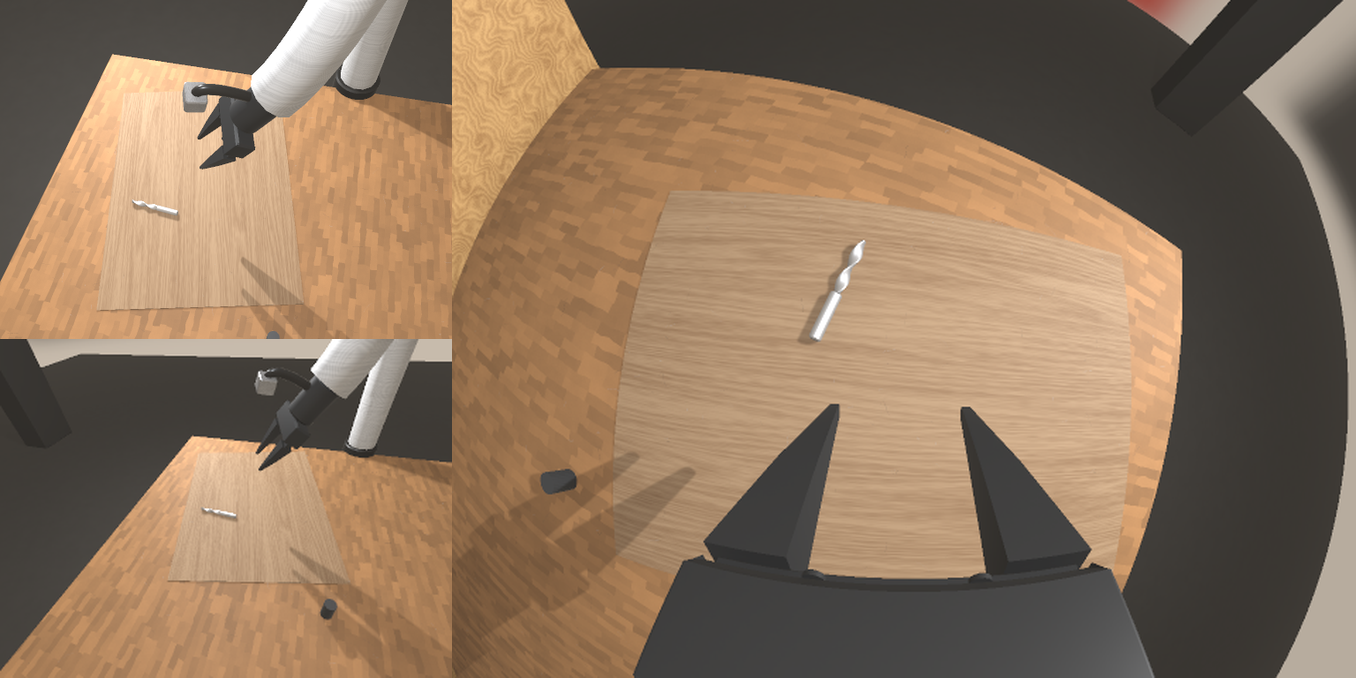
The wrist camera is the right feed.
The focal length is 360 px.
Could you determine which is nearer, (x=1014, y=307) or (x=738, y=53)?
(x=1014, y=307)

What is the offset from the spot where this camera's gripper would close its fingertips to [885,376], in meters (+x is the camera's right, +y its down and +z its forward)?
(-0.011, -0.002, 0.115)

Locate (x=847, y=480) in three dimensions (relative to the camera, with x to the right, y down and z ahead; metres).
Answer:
(-0.040, 0.100, 0.239)

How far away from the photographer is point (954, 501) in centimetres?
24.7

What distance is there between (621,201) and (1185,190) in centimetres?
213.4

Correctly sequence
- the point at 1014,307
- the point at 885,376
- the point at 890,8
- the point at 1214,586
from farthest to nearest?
1. the point at 890,8
2. the point at 1214,586
3. the point at 1014,307
4. the point at 885,376

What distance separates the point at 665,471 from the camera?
21.8cm

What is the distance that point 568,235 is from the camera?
0.238 m

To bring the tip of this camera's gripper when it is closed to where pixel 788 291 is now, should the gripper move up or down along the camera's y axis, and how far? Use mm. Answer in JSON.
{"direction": "up", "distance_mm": 64}

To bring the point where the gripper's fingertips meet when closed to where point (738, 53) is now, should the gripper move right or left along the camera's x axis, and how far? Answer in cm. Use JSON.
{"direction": "left", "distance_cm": 72.7}

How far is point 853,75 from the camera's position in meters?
1.163

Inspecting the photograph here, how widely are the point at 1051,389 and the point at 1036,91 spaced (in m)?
1.637

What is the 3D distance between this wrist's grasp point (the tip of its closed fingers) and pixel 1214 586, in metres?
2.035

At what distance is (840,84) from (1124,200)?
1.246m

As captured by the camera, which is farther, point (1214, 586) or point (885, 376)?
point (1214, 586)

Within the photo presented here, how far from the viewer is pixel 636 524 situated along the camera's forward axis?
0.667 ft

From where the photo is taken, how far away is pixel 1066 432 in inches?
10.64

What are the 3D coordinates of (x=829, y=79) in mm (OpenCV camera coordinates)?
(-291, -1016, 1143)

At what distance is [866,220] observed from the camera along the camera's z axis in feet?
0.921

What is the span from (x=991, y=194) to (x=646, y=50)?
209.3 centimetres

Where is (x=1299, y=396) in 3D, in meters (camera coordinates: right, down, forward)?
(2.561, 0.379, 1.289)

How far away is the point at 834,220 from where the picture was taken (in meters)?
0.277

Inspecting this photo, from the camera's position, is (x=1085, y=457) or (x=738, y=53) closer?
(x=1085, y=457)

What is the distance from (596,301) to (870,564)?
313mm

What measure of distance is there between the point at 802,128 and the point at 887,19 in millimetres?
1688

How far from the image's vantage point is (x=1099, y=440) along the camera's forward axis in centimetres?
27.3

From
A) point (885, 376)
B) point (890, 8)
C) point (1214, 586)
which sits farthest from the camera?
point (890, 8)
